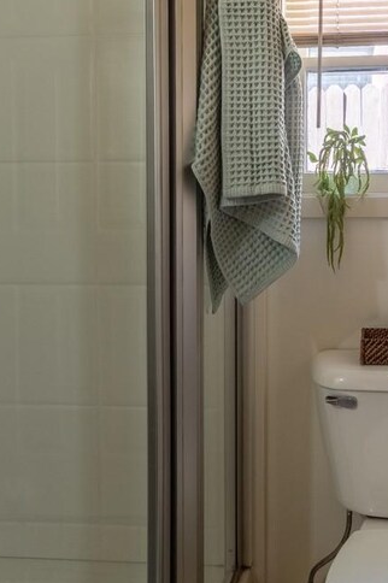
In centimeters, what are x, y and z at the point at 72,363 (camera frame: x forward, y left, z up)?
(188, 30, -18)

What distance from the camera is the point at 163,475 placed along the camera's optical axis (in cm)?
138

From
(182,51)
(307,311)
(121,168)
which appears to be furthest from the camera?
(307,311)

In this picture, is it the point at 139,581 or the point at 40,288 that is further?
the point at 40,288

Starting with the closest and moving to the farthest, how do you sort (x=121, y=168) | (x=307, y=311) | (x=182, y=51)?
(x=182, y=51)
(x=121, y=168)
(x=307, y=311)

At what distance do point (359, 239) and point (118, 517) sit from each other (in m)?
0.90

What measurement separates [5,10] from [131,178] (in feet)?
2.00

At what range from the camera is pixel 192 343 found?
1.38 m

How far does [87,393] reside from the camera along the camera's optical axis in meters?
1.87

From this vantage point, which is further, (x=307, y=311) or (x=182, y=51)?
(x=307, y=311)

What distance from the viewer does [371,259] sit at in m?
1.96

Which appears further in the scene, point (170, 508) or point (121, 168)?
point (121, 168)

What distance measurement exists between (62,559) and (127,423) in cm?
46

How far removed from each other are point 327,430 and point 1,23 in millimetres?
1210

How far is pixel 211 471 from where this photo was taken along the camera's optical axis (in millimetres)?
1628

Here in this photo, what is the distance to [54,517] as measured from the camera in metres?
1.90

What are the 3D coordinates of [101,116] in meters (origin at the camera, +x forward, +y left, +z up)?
(1.76, 0.21, 0.39)

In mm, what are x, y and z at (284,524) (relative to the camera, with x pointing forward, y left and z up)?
(2046, -244, -628)

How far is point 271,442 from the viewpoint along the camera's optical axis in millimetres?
2035

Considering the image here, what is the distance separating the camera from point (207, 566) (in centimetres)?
157

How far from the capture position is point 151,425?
140cm

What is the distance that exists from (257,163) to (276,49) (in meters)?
0.21

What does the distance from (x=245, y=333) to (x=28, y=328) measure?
21.6 inches
